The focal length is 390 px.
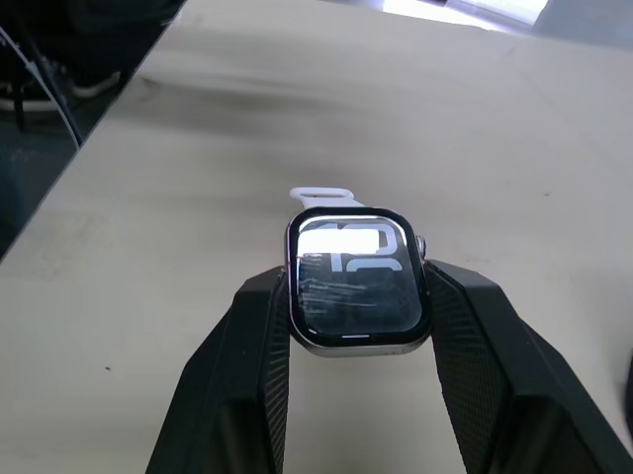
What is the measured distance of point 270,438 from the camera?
0.062 m

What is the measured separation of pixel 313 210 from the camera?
0.109 metres

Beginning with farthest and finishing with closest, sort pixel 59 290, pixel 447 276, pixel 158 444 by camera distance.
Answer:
pixel 59 290
pixel 447 276
pixel 158 444

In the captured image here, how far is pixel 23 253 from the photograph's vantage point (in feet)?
0.550

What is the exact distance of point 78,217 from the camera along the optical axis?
0.187m

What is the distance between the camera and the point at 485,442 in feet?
0.212

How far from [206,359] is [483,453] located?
5.0 cm

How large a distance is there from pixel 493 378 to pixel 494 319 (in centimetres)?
1.1

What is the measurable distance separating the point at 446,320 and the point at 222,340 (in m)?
0.047

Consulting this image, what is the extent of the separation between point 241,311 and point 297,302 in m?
0.019

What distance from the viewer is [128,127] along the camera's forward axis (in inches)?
9.69

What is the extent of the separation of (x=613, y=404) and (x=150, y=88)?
0.329 metres

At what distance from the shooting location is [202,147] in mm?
243

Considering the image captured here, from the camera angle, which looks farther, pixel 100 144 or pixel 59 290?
pixel 100 144

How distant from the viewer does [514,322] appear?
0.067m

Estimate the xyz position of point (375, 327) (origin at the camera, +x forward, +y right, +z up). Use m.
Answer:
(0.089, 0.014, -0.021)

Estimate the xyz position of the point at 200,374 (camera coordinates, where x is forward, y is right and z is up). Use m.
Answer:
(0.063, -0.019, -0.023)

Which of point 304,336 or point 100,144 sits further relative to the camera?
point 100,144

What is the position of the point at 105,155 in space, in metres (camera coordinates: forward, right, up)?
(0.223, -0.121, 0.046)

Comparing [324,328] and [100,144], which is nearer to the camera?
[324,328]

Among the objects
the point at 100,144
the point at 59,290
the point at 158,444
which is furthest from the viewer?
the point at 100,144

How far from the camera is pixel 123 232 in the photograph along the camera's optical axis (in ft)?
0.606
